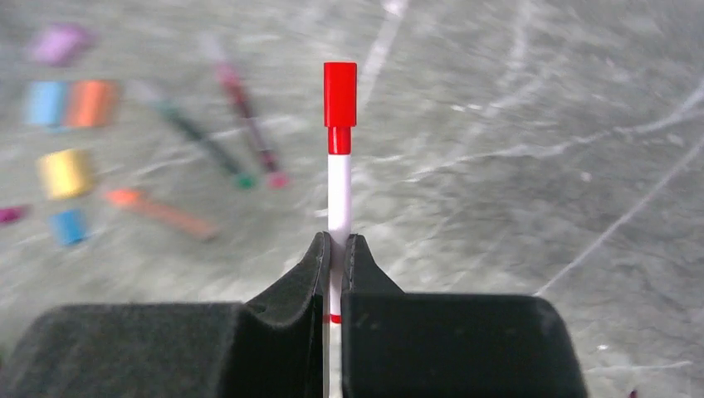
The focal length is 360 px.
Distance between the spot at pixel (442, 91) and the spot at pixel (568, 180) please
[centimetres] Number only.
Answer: 10.3
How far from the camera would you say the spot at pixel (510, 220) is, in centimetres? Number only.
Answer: 24.0
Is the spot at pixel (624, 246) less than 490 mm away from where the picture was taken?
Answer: yes
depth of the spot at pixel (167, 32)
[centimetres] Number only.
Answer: 31.3
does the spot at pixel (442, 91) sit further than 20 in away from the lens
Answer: no
